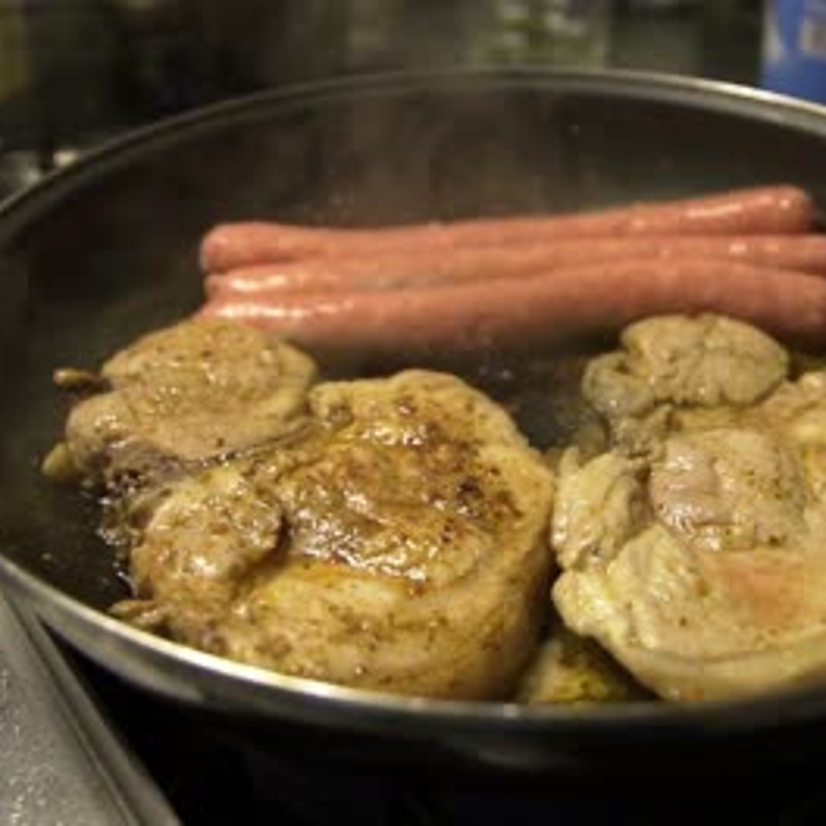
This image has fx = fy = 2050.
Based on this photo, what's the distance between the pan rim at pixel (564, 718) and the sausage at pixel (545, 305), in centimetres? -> 18.7
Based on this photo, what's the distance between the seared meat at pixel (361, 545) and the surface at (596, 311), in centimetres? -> 12.4
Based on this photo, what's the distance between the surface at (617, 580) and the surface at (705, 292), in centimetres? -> 12.6
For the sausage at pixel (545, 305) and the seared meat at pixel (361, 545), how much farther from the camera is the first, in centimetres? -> 8.8
